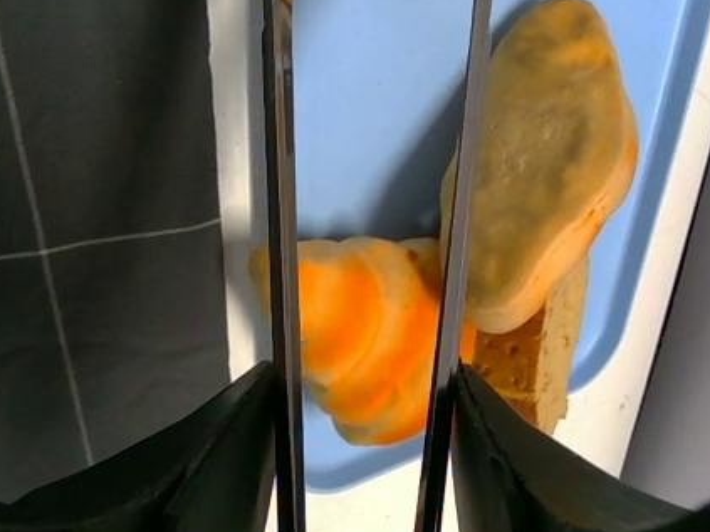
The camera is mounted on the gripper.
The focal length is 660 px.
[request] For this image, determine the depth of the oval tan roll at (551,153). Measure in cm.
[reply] 21.7 centimetres
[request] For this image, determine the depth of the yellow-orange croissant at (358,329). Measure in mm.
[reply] 216 millimetres
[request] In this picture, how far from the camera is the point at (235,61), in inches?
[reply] 8.2 inches
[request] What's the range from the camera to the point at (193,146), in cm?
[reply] 21.1 centimetres
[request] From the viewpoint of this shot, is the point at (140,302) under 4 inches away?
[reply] No
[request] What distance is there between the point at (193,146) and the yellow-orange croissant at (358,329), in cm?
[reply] 7.8 centimetres
